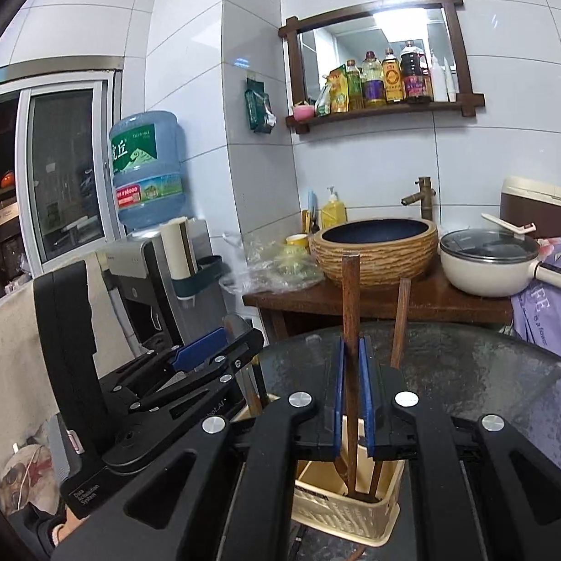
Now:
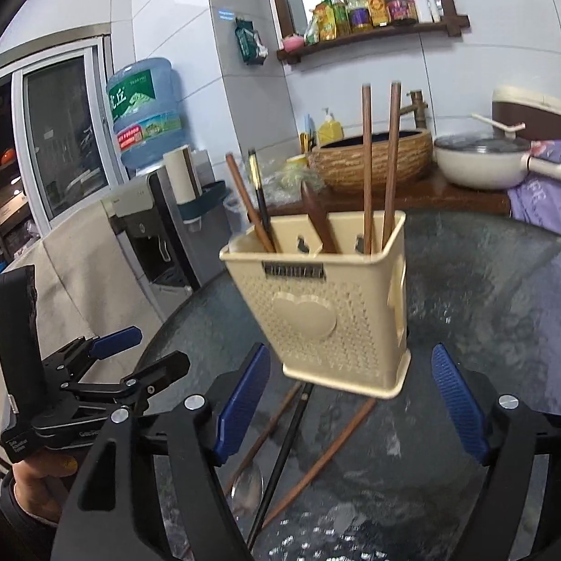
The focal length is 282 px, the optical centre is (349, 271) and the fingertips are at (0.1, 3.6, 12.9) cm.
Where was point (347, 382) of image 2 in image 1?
[337, 530]
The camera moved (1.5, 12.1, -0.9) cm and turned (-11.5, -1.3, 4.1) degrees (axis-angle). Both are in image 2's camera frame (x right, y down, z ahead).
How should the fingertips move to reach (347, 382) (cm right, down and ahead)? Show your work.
Match in image 1: (337, 530)
Lens distortion: too large to triangulate
Depth ≈ 25.9 cm
Right of the camera ≈ -0.2 cm
Down from the camera ≈ 10.8 cm
From the fingertips = (right, down, depth) - fingertips = (-0.2, 10.8, 25.9) - (0.1, 3.6, 12.9) = (-0.3, 7.2, 13.0) cm
If I closed now, would that point be between the fingertips? no
